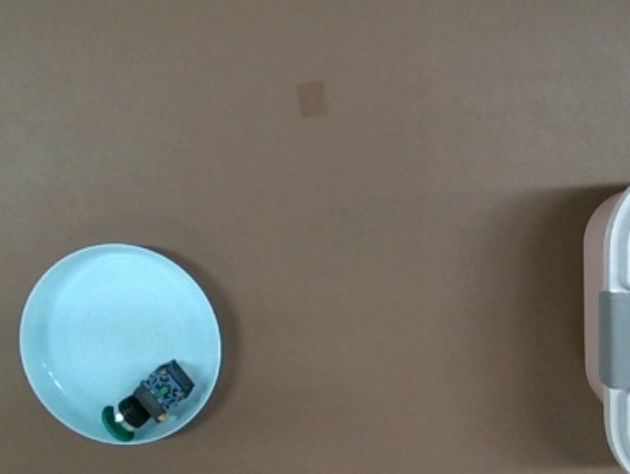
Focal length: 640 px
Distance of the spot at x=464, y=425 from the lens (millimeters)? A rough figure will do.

568

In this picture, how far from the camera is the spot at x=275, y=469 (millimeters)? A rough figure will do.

589

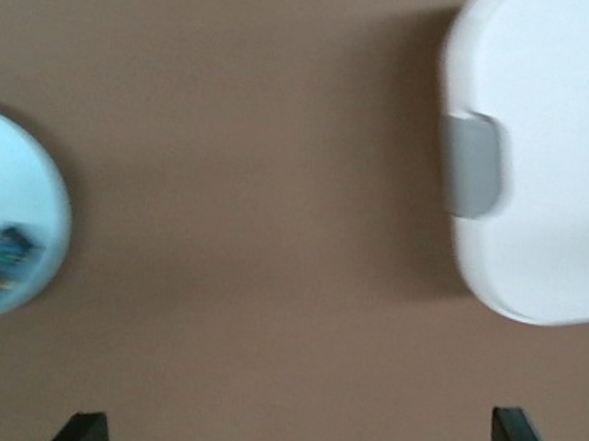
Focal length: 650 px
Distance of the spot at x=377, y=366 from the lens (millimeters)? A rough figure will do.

607

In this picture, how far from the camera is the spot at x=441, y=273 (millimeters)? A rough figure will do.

581

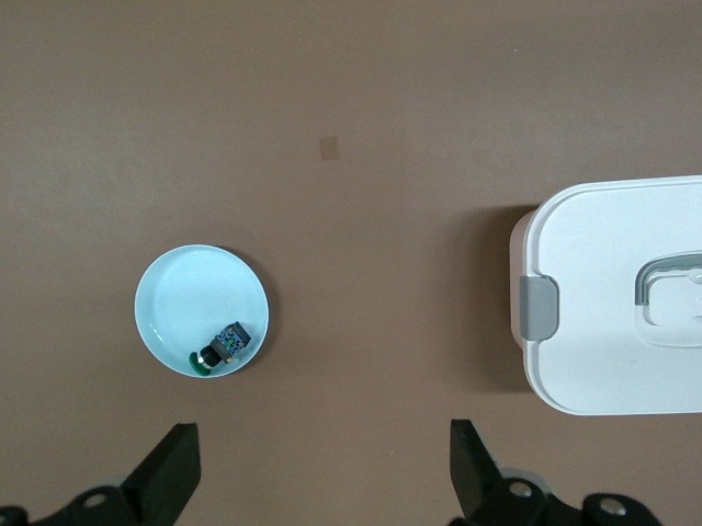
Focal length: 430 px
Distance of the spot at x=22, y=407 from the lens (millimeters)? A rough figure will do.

625

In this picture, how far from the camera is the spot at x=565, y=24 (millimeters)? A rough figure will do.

521

